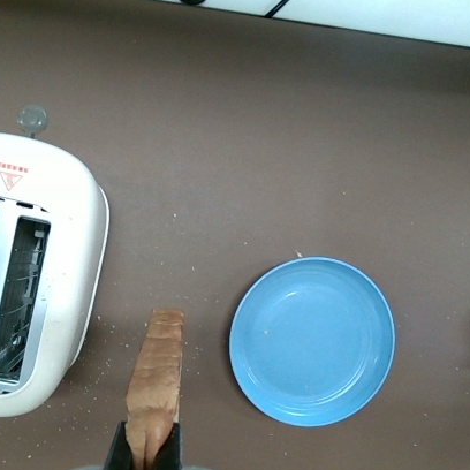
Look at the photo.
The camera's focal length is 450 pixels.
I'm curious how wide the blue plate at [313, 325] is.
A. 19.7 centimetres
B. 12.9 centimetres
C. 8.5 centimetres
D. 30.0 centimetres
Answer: A
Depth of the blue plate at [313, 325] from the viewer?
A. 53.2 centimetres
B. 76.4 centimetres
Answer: A
